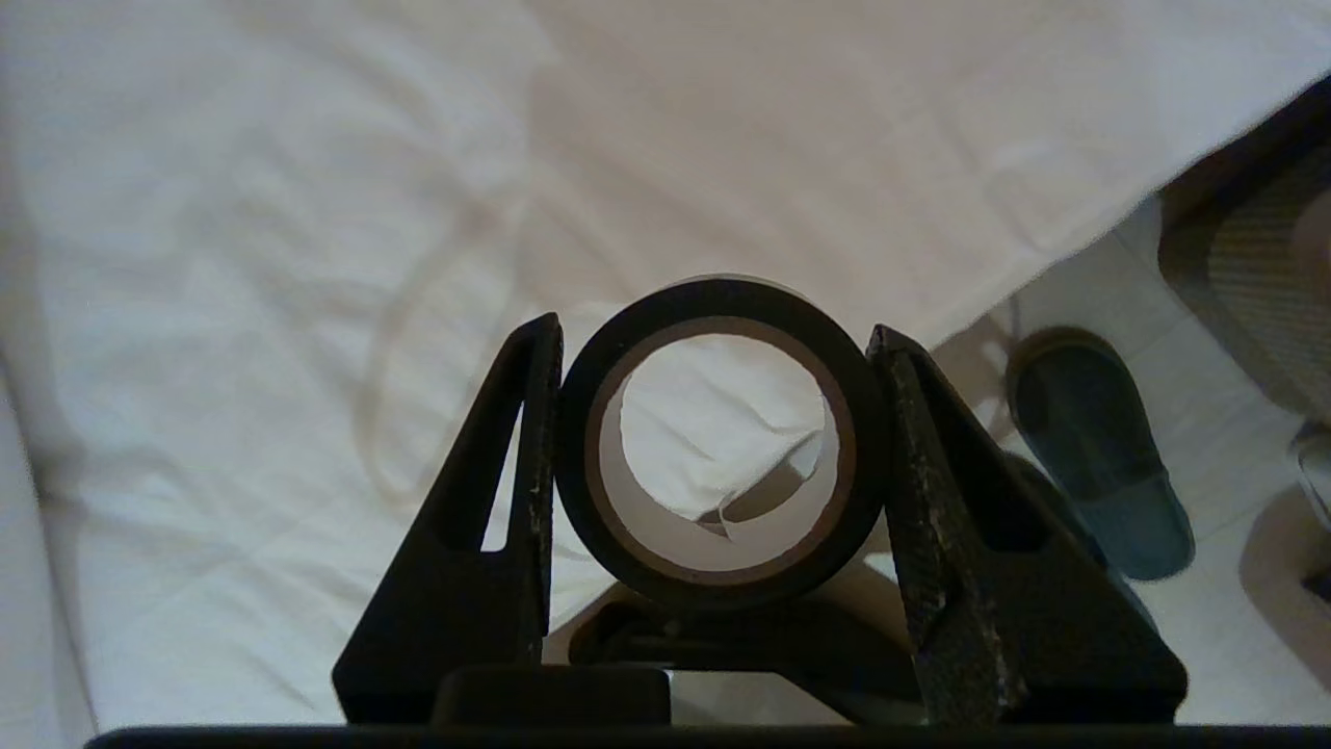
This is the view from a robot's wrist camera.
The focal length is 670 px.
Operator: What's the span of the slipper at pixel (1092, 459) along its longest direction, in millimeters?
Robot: 256 mm
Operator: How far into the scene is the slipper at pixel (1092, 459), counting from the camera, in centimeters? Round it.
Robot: 60 cm
